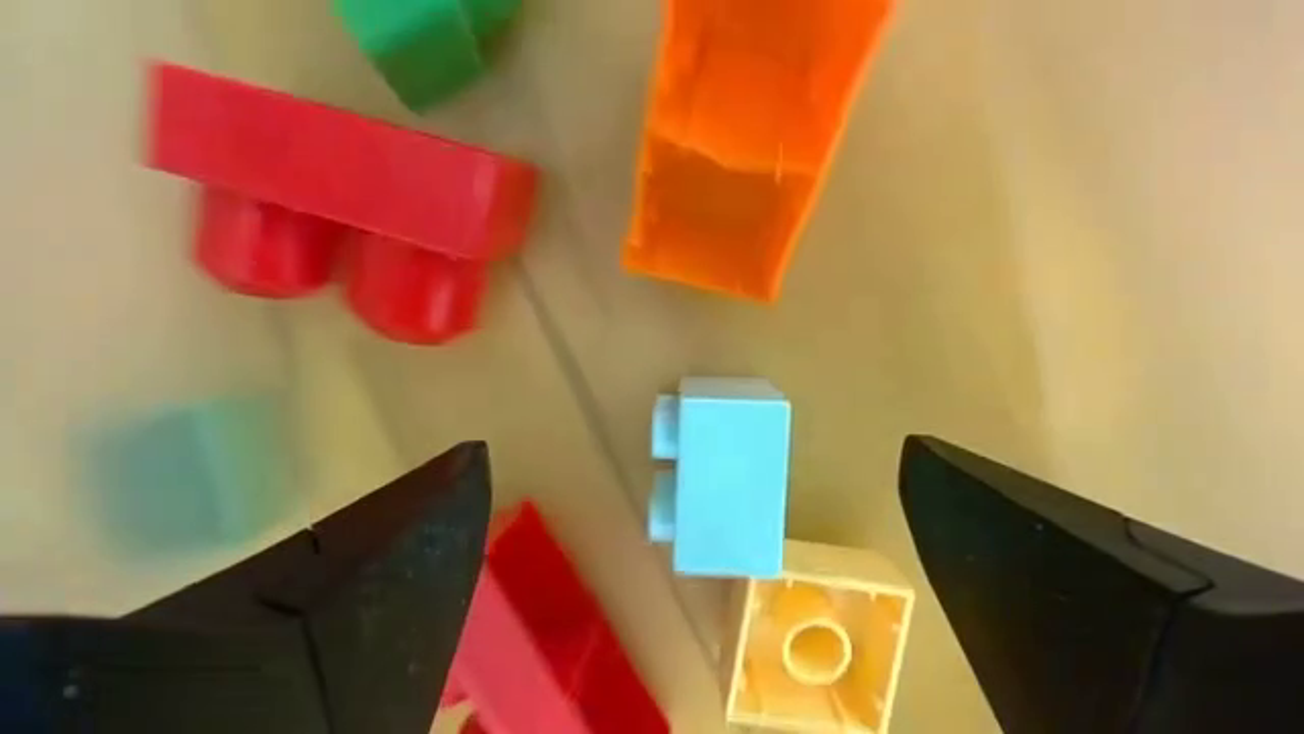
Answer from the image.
If the light-blue block seen at x=722, y=425 were nudged slightly to the left from the camera's view, would the light-blue block seen at x=722, y=425 and the red block seen at x=333, y=184 end up closer together or further apart?
closer together
If the light-blue block seen at x=722, y=425 is to end up where the red block seen at x=333, y=184 is now, must it go left or right in the camera view?
left
Assuming grippers parked at each side edge of the image and the closer one picks things up, will the right gripper pick up the green block seen at x=428, y=39?
no
Hit the green block seen at x=428, y=39 from its right side, as seen in the image: would it move toward the picture's middle?
no
